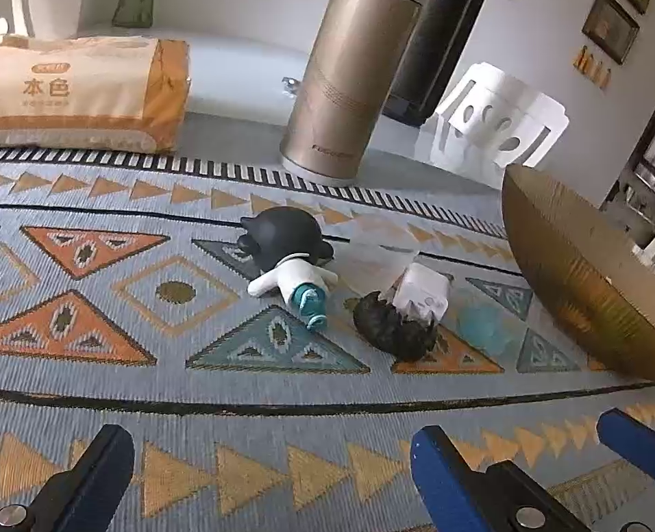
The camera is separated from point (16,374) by 12.5 centimetres.
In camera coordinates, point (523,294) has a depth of 33.2 centimetres.
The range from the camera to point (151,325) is 17.1 centimetres.
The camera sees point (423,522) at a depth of 14.3 centimetres.
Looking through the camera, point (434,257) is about 31.6 centimetres away.
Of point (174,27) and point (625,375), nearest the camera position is point (625,375).
